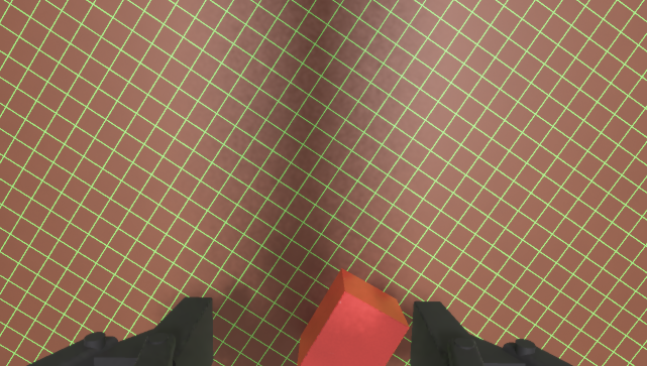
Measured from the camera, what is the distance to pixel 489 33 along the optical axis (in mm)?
200

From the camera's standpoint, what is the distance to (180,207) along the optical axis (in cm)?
20.9

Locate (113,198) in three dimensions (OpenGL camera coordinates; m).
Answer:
(-0.105, -0.008, -0.208)

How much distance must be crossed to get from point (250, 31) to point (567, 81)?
0.513 feet

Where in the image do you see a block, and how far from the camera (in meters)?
(350, 337), 0.181 meters

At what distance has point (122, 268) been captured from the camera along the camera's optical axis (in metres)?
0.212

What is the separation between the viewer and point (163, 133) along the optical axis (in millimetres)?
205

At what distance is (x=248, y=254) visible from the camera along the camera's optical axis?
0.692 ft

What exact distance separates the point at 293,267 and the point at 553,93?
15.6 cm

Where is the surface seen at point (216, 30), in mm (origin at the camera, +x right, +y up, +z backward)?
(-51, 73, -200)

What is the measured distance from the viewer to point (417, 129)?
0.205 meters

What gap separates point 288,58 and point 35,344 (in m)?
0.196

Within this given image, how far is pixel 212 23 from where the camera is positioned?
0.655 ft

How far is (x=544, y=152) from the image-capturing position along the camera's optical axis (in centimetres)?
20.6
